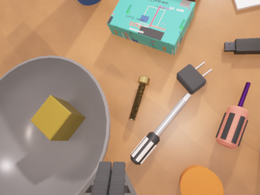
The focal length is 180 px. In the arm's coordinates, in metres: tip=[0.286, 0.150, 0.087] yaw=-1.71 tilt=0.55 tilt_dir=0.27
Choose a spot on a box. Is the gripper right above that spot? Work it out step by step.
Box: at (152, 22)
Where the gripper would land: (137, 156)
Offset right in the image ≈ 0.021 m
Offset up in the image ≈ 0.172 m
Image right, in the arm's axes = (cos(yaw), sin(yaw)) = (cos(-1.71), sin(-1.71)) = (-0.139, -0.990)
Image up, in the arm's axes = (-sin(yaw), cos(yaw)) = (0.990, -0.139)
Move = offset right × image right + offset up × image up = 0.021 × (-0.139, -0.990) + 0.172 × (0.990, -0.139) = (0.167, -0.045) m
Goal = tip + move = (0.286, 0.150) + (0.167, -0.045) = (0.453, 0.105) m
Length of the move = √(0.167² + (-0.045)²) = 0.173 m
Lined up (within 0.02 m)? 0.173 ≥ 0.02, so no
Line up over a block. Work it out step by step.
Block: at (57, 119)
Where the gripper would land: (137, 156)
Offset right in the image ≈ -0.093 m
Offset up in the image ≈ 0.042 m
Image right, in the arm's axes = (cos(yaw), sin(yaw)) = (cos(-1.71), sin(-1.71)) = (-0.139, -0.990)
Image up, in the arm's axes = (-sin(yaw), cos(yaw)) = (0.990, -0.139)
Move = offset right × image right + offset up × image up = -0.093 × (-0.139, -0.990) + 0.042 × (0.990, -0.139) = (0.055, 0.086) m
Goal = tip + move = (0.286, 0.150) + (0.055, 0.086) = (0.341, 0.236) m
Length of the move = √(0.055² + 0.086²) = 0.102 m
Lined up to begin with (within 0.02 m)? 0.102 ≥ 0.02, so no
